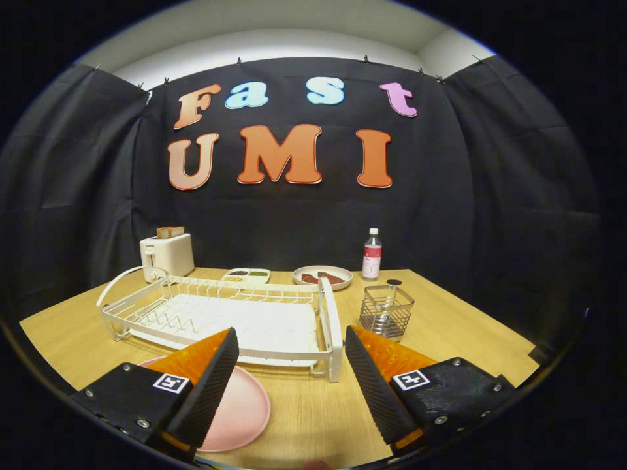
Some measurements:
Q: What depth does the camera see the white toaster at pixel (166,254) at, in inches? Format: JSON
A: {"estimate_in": 20.0}
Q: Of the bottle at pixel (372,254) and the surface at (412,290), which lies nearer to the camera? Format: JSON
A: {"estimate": "surface at (412,290)"}
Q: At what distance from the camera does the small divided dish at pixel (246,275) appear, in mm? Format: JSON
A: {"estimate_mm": 660}
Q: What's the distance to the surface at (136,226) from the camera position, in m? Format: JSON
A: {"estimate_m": 0.740}
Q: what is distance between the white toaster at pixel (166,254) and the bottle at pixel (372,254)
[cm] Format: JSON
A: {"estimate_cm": 62.0}
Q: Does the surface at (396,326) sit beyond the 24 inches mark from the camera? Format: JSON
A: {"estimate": false}
